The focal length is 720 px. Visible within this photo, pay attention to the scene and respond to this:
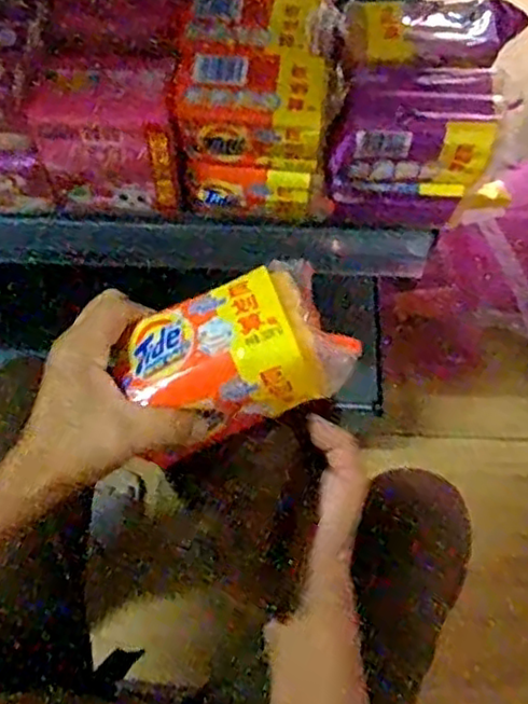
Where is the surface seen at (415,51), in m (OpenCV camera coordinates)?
(0.113, -0.225, 0.539)

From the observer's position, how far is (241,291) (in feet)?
1.311

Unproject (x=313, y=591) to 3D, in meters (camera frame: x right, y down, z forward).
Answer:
(0.028, 0.138, 0.421)

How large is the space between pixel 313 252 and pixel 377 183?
0.090 meters

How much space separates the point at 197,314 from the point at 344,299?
488 millimetres

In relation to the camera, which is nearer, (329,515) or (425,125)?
(329,515)

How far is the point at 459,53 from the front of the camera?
54.8cm

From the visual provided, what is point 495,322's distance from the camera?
3.436 feet

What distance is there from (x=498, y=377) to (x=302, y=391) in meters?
0.698

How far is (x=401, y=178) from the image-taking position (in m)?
0.565

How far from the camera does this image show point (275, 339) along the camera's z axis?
0.377 meters

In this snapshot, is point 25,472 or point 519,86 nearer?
point 25,472

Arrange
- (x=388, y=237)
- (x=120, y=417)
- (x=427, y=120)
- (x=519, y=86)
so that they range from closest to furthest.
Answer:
(x=120, y=417), (x=427, y=120), (x=388, y=237), (x=519, y=86)

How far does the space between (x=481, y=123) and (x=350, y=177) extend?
0.104 m

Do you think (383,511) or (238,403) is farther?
(383,511)

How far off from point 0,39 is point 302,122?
232 mm

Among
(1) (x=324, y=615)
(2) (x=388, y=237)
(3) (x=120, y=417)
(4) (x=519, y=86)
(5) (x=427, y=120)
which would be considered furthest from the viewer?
(4) (x=519, y=86)

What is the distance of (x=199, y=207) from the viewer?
611 millimetres

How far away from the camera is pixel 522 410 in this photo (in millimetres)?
1002

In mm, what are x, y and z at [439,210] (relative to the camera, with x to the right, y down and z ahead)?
(143, -115, 592)

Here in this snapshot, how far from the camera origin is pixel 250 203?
59.4cm

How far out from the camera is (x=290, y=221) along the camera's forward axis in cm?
61.3

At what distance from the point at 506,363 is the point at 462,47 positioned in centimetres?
57.2
